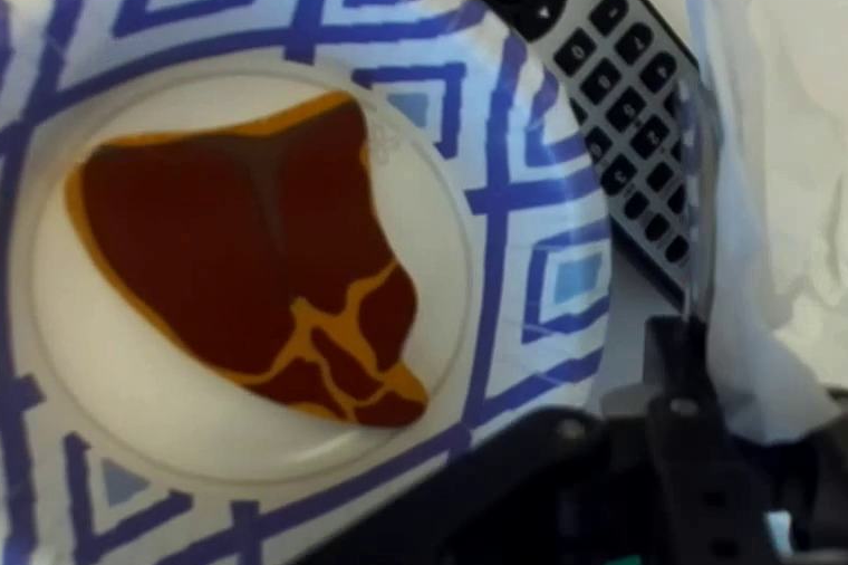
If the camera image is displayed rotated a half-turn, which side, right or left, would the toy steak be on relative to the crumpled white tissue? right
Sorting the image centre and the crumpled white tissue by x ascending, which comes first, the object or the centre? the centre
